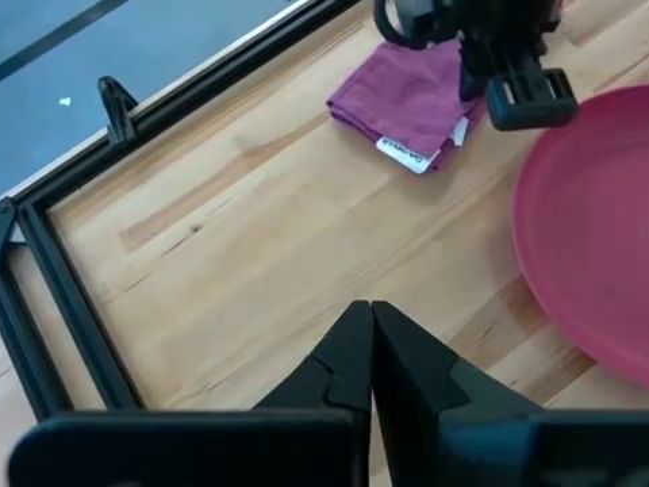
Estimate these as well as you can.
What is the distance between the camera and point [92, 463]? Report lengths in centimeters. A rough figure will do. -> about 3 centimeters
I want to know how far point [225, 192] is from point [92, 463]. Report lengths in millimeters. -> about 406 millimeters
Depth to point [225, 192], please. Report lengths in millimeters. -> about 427 millimeters
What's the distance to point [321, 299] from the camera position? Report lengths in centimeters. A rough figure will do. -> about 39 centimeters
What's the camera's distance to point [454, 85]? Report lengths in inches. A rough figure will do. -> about 16 inches
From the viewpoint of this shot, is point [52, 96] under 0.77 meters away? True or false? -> false
